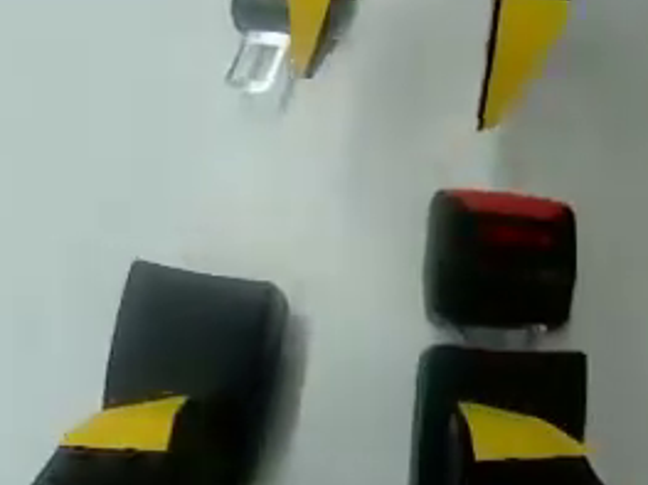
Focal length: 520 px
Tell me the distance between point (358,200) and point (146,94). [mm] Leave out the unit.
111
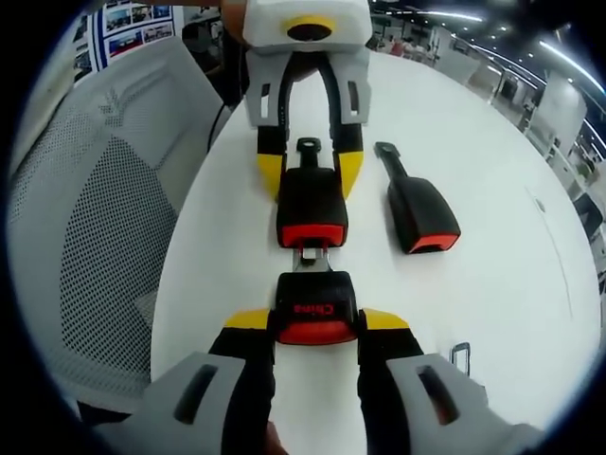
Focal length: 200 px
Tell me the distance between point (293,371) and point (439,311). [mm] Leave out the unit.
125
